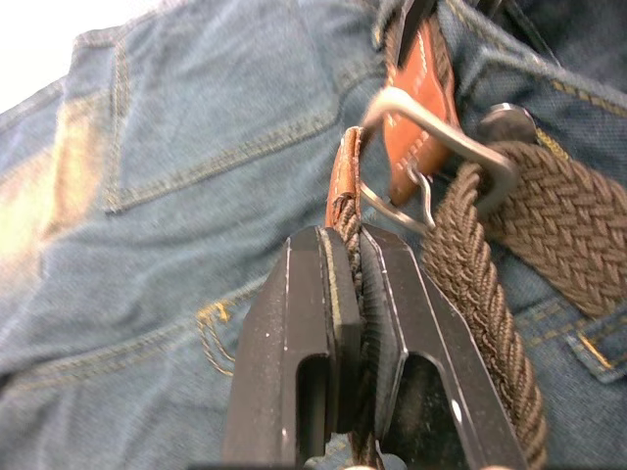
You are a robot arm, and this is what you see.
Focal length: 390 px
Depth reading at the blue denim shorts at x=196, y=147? 222 millimetres.
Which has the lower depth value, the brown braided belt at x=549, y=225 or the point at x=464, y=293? The point at x=464, y=293.
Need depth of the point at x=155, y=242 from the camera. 204 millimetres.
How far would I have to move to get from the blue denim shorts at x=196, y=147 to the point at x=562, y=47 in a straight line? 180 millimetres.
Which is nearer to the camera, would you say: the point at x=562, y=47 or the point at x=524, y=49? The point at x=524, y=49.
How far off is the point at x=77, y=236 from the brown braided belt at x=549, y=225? 233 millimetres.
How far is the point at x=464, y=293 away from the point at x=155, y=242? 168 millimetres.
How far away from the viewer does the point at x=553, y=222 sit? 104 millimetres.
